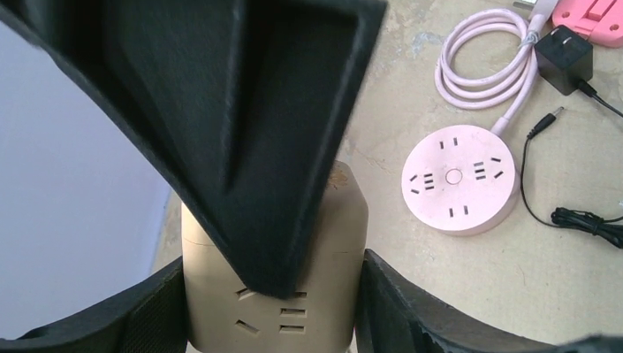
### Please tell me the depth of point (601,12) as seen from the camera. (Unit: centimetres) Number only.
33.0

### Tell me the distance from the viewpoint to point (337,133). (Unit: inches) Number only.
3.1

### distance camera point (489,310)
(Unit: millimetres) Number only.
327

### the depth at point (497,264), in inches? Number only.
13.2

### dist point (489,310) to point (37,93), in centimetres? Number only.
62.1

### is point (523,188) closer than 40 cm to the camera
yes

